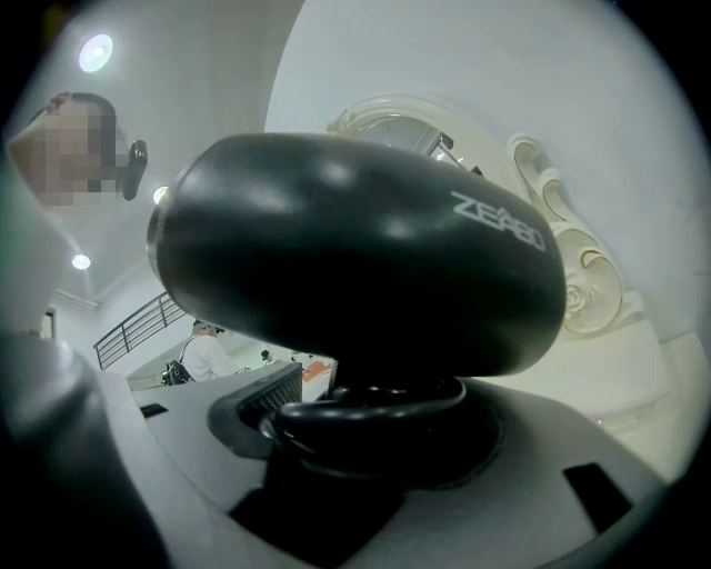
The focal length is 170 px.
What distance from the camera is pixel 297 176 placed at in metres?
0.049

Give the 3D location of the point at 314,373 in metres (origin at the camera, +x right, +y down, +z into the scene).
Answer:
(-0.408, 0.946, 1.591)

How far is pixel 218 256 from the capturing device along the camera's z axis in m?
0.052

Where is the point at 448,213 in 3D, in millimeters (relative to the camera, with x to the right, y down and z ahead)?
(31, -23, 49)

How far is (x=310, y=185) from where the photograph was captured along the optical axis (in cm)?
4.9

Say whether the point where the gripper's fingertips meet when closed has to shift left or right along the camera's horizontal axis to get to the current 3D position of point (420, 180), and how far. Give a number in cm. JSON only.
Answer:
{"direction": "right", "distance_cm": 3.0}

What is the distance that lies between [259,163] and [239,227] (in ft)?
0.081

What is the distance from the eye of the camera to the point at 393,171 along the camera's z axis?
51 millimetres

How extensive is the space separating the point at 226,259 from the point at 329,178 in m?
0.047

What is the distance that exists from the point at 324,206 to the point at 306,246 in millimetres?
14

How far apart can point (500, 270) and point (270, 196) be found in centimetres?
8.3

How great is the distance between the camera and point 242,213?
49 mm

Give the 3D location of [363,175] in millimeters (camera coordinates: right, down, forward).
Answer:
(3, -36, 50)

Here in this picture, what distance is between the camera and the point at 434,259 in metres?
0.049

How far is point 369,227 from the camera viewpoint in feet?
0.161

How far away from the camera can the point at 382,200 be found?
49 mm

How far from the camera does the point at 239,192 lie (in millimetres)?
48

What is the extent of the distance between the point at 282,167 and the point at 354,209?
0.101 feet

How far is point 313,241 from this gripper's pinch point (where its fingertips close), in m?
0.087

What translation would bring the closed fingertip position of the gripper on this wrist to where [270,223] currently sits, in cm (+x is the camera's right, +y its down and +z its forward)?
(-2.0, -7.2, -5.7)
